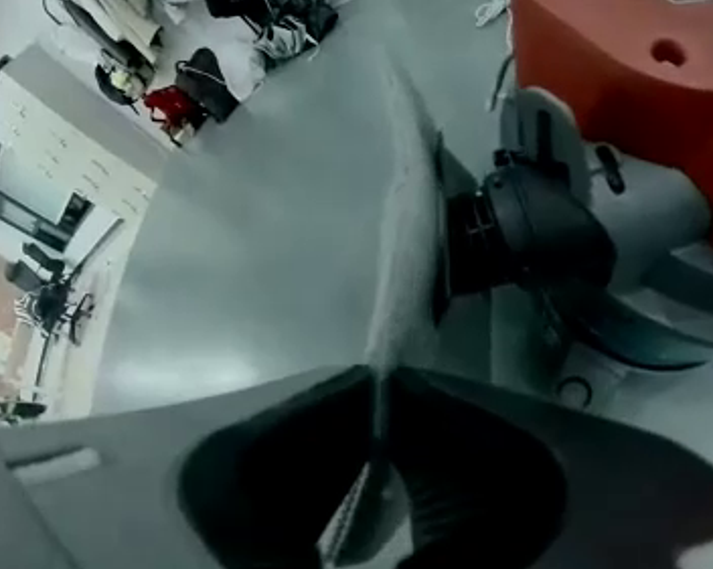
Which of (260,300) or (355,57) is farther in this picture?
(355,57)

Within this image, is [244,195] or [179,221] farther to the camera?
[179,221]

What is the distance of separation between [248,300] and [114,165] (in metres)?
2.414

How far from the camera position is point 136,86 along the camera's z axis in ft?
5.330

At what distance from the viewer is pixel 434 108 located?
68.8 centimetres

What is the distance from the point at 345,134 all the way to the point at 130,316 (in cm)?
143.4

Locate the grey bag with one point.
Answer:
(406, 207)

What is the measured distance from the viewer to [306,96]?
1.141m

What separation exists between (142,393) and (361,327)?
1.042 metres

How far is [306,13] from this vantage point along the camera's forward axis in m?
1.321

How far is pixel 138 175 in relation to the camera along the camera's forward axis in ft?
7.446

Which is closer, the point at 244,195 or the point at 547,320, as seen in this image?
the point at 547,320

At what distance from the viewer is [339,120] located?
0.925 metres

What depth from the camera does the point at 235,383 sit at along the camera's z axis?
798 mm

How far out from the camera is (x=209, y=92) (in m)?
1.517

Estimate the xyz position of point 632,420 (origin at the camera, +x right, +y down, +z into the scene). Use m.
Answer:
(0.331, 0.189, 0.290)

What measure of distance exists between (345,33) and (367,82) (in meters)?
0.640

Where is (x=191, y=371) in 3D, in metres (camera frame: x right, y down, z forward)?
(-0.525, 0.293, 0.939)
